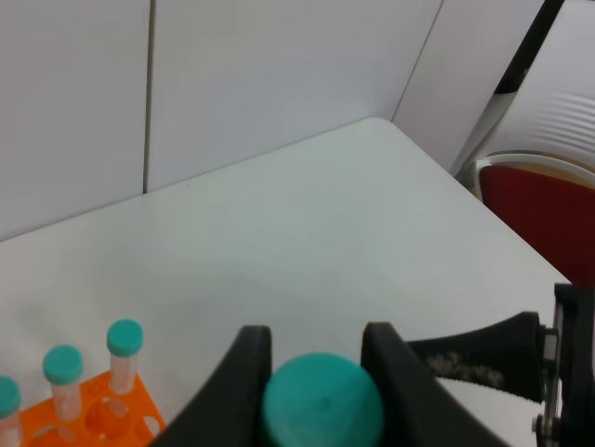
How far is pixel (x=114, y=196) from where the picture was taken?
Approximately 550 mm

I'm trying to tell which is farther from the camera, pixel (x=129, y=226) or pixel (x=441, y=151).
Pixel (x=441, y=151)

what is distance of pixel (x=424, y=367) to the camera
Approximately 101 mm

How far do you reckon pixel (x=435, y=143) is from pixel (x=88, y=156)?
Approximately 699 mm

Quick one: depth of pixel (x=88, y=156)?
Approximately 491 mm

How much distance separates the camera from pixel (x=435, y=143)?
Approximately 1036 mm

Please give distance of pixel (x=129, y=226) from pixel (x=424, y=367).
Approximately 482 mm

